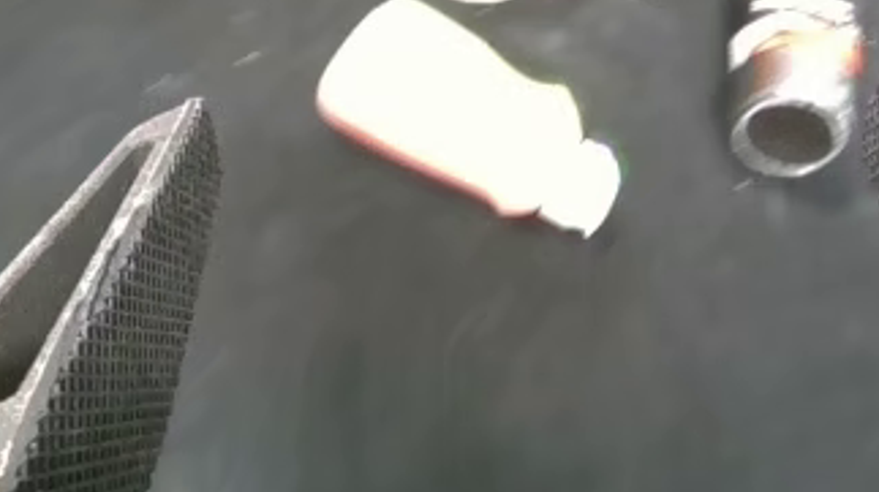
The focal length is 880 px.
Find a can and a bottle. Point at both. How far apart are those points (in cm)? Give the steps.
Can: pixel (798, 25), depth ≈ 35.8 cm
Bottle: pixel (423, 93), depth ≈ 31.9 cm
Difference in the image plane ≈ 15.4 cm
Depth difference = 35.8 - 31.9 = 3.9 cm
Total distance = √(difference in the image plane² + depth difference²) = √(15.4² + 3.9²) = 15.9 cm
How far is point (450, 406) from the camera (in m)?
0.296
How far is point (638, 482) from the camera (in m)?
0.294
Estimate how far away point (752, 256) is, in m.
0.347
